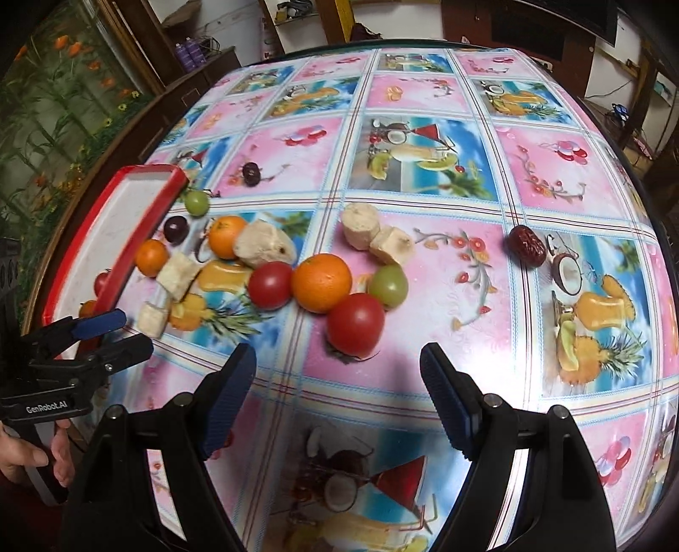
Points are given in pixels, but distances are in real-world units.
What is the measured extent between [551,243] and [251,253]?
0.713 feet

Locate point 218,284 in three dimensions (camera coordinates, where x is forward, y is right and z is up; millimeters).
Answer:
(192, -93, -4)

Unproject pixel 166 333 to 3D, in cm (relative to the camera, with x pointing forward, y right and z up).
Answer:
(18.4, -14.4, -4.5)

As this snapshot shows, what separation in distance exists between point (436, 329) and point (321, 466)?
0.342 feet

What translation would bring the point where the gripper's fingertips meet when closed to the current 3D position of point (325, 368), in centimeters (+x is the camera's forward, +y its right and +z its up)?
(1.9, -0.8, -1.5)

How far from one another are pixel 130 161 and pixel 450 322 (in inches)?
51.67

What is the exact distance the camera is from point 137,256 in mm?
194

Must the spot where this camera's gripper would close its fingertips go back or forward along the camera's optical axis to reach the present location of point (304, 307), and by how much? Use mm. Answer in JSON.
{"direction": "forward", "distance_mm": 22}

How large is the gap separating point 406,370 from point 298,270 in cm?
8.4

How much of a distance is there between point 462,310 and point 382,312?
5.4 centimetres

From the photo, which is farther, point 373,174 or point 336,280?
point 373,174

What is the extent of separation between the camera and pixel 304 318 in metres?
0.164

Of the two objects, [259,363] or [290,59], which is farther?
[290,59]

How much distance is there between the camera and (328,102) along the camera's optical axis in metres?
0.283

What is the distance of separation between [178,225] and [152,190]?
0.499 ft

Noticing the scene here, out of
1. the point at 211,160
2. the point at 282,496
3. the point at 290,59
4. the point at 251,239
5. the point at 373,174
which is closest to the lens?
the point at 282,496

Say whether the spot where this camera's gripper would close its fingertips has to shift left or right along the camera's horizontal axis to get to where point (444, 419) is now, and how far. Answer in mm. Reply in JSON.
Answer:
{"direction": "right", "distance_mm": 39}

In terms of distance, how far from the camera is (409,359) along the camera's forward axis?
0.458 ft

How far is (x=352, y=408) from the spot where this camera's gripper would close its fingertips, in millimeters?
37

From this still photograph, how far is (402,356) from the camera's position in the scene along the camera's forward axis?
14.1cm

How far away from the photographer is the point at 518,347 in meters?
0.126

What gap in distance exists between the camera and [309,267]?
14.5 cm

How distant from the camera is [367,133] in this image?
0.233 meters

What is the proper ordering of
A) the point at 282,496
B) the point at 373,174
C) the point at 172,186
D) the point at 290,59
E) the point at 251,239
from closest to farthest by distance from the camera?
the point at 282,496
the point at 251,239
the point at 373,174
the point at 172,186
the point at 290,59

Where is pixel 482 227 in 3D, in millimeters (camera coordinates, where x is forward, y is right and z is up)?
(165, 105, 38)

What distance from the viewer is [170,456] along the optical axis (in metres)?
0.046
